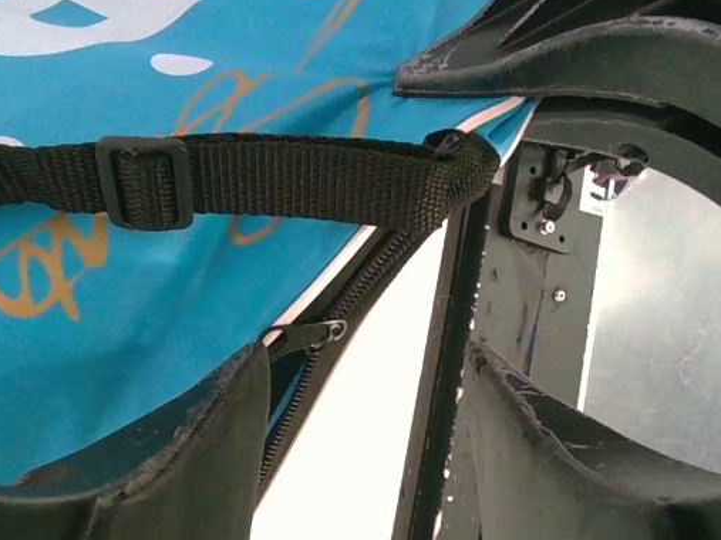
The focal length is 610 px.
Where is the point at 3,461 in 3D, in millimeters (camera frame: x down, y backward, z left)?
(43, -138, 81)

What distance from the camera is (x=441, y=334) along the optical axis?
40.2 cm

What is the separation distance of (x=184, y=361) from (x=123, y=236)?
1.38 inches

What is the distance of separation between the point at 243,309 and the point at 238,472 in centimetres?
5.8

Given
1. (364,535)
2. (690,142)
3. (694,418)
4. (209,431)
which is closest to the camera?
(209,431)

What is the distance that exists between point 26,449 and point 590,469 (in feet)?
0.417

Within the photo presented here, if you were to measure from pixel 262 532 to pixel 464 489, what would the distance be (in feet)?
0.482

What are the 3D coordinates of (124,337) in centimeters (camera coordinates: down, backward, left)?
(1.7, -15.4, 5.9)

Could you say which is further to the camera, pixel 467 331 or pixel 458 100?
pixel 467 331

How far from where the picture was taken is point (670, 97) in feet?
0.431

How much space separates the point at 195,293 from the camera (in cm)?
16.2

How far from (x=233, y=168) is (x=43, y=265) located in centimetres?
5.1

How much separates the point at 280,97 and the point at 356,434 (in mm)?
233

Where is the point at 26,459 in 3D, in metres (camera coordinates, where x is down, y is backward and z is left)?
(0.044, -0.141, 0.077)

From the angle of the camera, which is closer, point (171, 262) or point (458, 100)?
point (171, 262)

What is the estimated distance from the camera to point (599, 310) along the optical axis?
0.479m

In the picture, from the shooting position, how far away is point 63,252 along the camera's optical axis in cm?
14.8

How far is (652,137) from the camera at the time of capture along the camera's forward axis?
0.487ft

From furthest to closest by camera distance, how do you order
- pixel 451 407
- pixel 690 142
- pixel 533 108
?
pixel 451 407, pixel 533 108, pixel 690 142

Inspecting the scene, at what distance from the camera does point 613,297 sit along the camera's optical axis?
1.607ft

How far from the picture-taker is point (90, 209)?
0.481 feet

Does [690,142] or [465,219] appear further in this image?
[465,219]

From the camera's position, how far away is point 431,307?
15.59 inches
